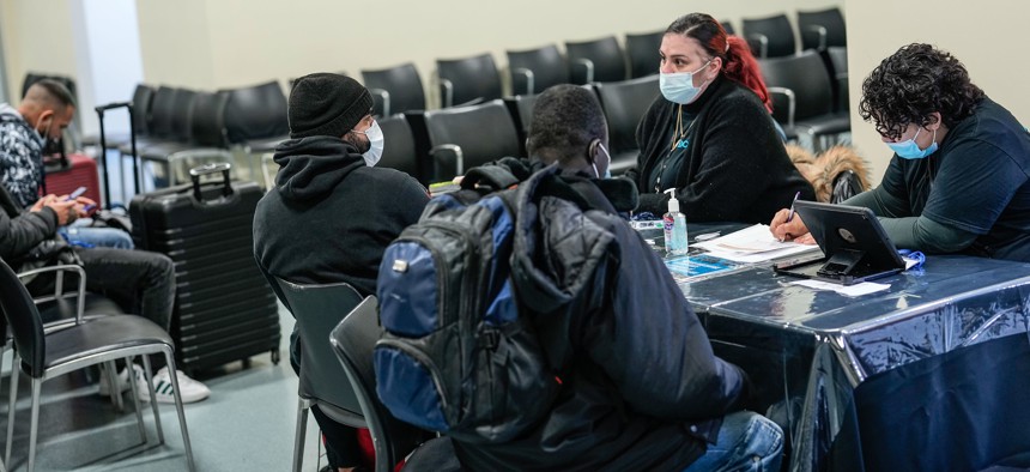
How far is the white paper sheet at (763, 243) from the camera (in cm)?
285.2
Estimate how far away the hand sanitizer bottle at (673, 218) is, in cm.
291.2
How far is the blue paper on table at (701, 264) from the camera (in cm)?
272.7
